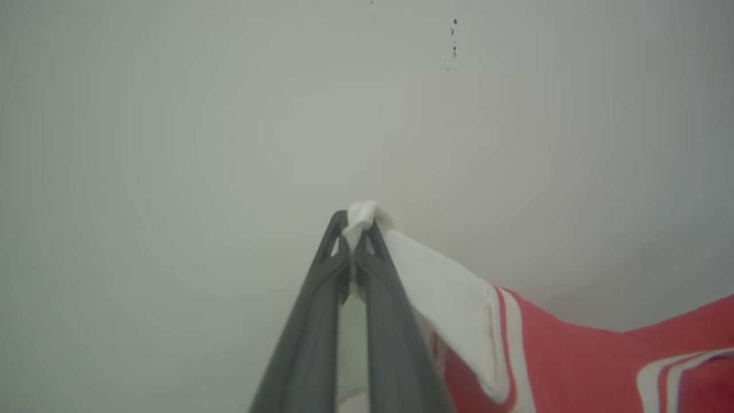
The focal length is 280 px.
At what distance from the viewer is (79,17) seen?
0.255 metres

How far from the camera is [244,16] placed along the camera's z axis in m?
0.285

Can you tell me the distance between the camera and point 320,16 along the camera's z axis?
0.982ft

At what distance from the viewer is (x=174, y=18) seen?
274 mm

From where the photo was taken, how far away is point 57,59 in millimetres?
253

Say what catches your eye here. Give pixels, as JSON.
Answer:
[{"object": "garment", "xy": [550, 350]}, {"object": "plain pale wall", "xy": [172, 144]}]

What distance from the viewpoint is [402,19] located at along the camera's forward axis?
1.040ft
